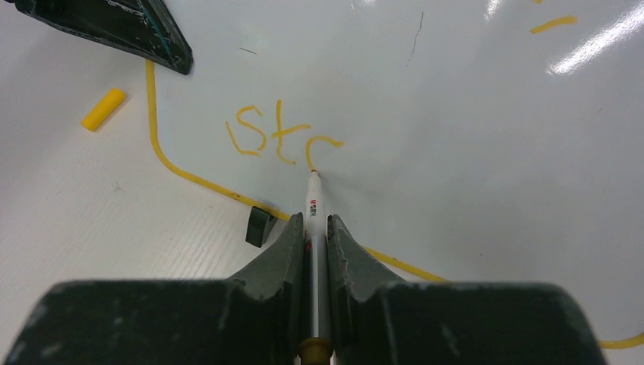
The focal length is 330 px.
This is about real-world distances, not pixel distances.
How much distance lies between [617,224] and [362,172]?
13.7 cm

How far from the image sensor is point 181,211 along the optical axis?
25.7cm

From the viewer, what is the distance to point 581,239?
0.590 feet

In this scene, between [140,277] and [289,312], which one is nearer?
[289,312]

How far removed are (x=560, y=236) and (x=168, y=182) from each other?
27.2cm

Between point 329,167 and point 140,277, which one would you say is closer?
point 329,167

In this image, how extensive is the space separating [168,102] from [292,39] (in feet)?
0.342

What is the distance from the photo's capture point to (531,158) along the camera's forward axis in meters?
0.169

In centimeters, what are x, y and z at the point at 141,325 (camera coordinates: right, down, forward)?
(-1.7, 1.4, 3.2)

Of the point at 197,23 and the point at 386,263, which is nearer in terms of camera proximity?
the point at 197,23

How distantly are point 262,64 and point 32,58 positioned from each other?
0.841 feet

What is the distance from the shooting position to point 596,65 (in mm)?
144

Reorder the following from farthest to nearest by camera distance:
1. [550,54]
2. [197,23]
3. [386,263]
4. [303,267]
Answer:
1. [386,263]
2. [197,23]
3. [550,54]
4. [303,267]

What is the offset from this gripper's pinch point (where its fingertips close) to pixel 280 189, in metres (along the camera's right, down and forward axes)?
(-0.026, -0.013, 0.083)

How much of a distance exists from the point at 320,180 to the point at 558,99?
5.10 inches

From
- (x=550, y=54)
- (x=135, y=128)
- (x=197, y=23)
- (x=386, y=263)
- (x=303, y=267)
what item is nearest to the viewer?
(x=303, y=267)

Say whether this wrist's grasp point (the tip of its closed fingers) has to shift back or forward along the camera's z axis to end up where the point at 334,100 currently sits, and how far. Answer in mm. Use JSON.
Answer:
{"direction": "forward", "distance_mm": 40}

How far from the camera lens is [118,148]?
0.895 ft

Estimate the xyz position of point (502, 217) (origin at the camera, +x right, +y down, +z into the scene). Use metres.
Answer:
(0.105, 0.019, 0.189)

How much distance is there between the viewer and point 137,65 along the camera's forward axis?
30.1 cm

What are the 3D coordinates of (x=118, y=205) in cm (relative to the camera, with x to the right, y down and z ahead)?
(-15.9, 1.7, 25.7)

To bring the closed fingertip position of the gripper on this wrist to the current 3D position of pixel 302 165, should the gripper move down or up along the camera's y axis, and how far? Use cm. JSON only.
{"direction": "up", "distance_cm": 2.9}

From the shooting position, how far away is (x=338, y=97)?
0.188 meters

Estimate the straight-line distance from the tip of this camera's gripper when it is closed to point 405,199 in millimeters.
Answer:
77

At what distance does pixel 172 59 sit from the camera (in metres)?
0.201

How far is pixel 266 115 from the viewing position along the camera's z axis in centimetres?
20.9

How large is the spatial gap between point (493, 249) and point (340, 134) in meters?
0.117
